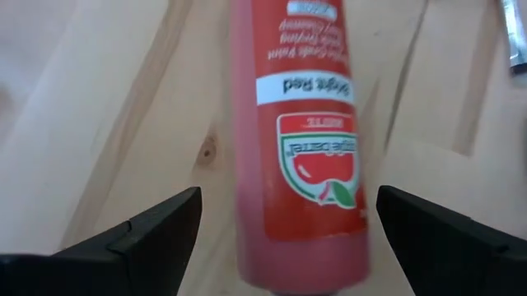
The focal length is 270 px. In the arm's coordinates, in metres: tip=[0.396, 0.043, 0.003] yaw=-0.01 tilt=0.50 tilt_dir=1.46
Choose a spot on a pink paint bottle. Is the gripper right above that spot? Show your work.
Pink paint bottle: pixel (302, 224)
Going straight down, the gripper lands at: (290, 197)
Gap right in the image ≈ -0.001 m
Gap up in the image ≈ -0.008 m
Image right, in the arm's axes = (cos(yaw), sin(yaw)) = (cos(-0.01), sin(-0.01)) = (1.000, -0.010)
Image up, in the arm's axes = (-sin(yaw), cos(yaw)) = (0.010, 1.000)
Move = gap right × image right + gap up × image up = -0.001 × (1.000, -0.010) + (-0.008) × (0.010, 1.000) = (-0.001, -0.008) m
New position = tip + move = (0.396, 0.043) + (-0.001, -0.008) = (0.395, 0.035) m
Distance to move = √((-0.001)² + (-0.008)²) = 0.008 m
Lined up (within 0.02 m)? 0.008 < 0.02, so yes
